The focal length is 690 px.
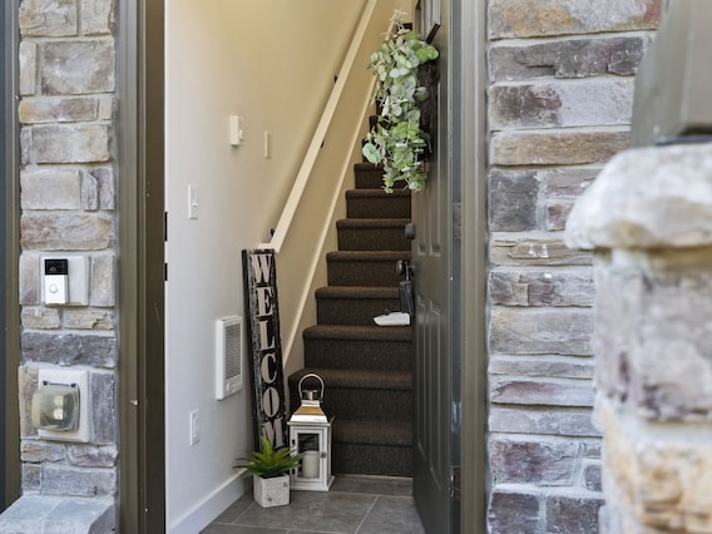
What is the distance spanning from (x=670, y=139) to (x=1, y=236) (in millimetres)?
1910

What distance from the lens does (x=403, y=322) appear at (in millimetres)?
3533

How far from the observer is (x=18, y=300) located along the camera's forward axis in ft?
6.31

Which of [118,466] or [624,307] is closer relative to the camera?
[624,307]

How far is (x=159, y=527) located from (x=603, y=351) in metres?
1.70

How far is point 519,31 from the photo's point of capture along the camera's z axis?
5.44 feet

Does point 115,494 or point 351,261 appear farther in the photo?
point 351,261

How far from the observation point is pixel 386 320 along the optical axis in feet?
11.4

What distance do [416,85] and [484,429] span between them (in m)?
1.09

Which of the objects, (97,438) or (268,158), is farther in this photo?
(268,158)

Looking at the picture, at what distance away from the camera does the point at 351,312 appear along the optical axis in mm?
4071

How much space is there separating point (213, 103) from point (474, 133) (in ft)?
4.77

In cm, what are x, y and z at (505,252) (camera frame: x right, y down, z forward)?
(36, -3, 166)

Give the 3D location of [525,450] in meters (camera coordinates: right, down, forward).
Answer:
(0.40, 0.44, 1.65)

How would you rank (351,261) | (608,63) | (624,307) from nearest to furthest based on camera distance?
(624,307), (608,63), (351,261)

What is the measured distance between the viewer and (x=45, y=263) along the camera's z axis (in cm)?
188

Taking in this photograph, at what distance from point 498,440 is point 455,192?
2.04 feet

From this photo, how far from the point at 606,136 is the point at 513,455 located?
787 mm

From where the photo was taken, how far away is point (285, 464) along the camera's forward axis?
9.51 ft

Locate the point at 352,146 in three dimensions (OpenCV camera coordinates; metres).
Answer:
(-0.02, -0.89, 5.06)

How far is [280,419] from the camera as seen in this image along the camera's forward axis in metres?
3.20

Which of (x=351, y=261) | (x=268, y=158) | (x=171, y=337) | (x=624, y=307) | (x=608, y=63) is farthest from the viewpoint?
(x=351, y=261)

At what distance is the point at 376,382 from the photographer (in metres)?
3.44
